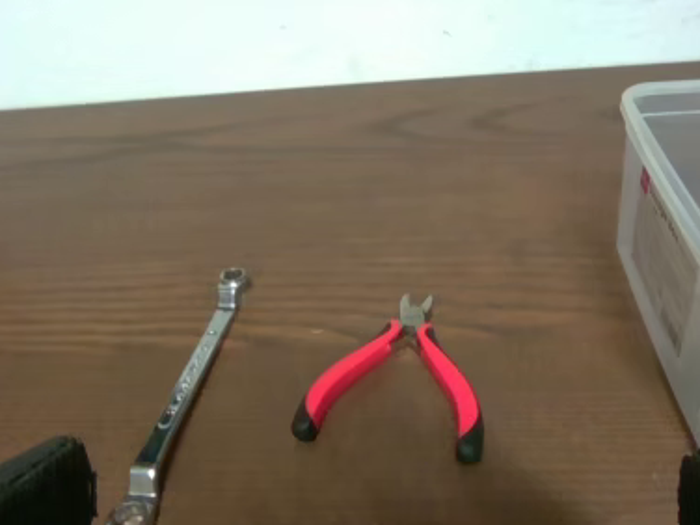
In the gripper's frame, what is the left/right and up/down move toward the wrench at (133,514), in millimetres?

Left by 108 mm / down by 137 mm

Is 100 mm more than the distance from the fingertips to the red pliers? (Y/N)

N

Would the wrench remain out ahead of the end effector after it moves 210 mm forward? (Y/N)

N

